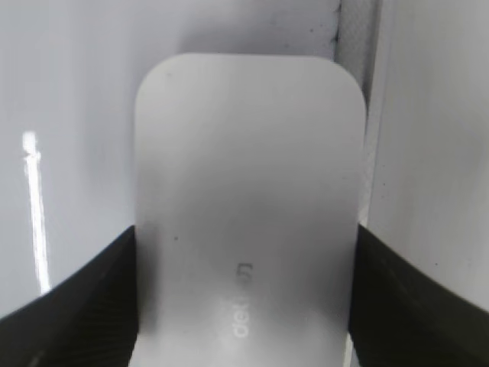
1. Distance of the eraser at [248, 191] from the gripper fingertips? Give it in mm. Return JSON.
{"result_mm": 30}
